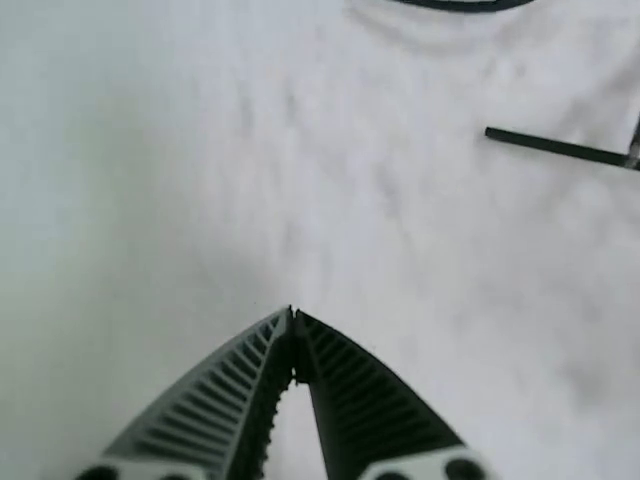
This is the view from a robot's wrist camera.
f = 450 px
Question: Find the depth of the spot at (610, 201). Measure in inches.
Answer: 6.0 inches

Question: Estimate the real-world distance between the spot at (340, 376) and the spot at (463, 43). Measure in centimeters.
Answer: 13.4 centimeters

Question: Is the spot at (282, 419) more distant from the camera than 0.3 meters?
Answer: Nope

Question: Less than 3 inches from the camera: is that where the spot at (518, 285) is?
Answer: Nope

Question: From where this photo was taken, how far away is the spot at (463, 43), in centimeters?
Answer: 16.9 centimeters

